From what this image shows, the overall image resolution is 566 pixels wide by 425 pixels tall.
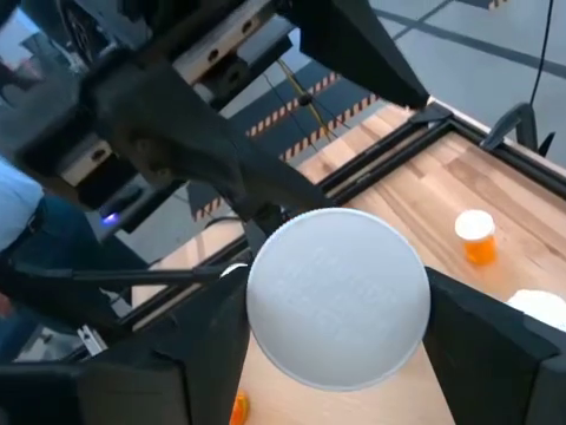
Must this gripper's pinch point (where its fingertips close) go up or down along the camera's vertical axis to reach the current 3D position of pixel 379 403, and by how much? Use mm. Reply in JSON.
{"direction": "down", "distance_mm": 142}

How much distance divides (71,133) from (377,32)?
4.72 inches

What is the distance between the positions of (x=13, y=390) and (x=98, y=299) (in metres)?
0.741

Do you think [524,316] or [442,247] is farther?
[442,247]

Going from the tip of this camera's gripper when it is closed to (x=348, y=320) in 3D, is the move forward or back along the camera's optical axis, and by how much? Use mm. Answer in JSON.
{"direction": "back", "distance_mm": 20}

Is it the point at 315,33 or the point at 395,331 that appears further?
the point at 315,33

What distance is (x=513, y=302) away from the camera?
9.22 inches

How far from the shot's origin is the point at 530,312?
22.6cm

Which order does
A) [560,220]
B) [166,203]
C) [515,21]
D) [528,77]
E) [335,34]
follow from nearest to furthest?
1. [335,34]
2. [560,220]
3. [528,77]
4. [515,21]
5. [166,203]

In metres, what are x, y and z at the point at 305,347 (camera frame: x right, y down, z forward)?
(0.005, 0.032, 0.089)

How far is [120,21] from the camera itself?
0.148 metres

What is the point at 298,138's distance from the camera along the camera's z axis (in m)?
1.907

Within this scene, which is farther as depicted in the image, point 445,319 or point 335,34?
point 335,34

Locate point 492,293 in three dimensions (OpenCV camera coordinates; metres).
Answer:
(0.265, 0.102, 0.468)

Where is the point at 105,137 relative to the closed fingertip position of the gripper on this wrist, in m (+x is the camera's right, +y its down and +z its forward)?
(-0.077, -0.045, 0.025)

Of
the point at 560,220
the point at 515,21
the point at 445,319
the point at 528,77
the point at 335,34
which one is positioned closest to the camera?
the point at 445,319

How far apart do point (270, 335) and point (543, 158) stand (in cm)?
59.9

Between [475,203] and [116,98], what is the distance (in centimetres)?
55.7

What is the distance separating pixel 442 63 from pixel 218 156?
98.04 inches

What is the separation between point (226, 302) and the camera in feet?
0.268

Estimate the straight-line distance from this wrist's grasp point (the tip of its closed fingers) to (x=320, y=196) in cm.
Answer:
4.0

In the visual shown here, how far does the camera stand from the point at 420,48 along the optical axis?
2.467 metres

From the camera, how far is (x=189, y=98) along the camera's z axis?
0.437 ft

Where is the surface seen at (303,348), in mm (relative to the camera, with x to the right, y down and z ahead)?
(5, 32, 89)

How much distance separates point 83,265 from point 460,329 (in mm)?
1466

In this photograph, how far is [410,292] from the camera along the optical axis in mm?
89

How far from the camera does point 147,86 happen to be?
127 millimetres
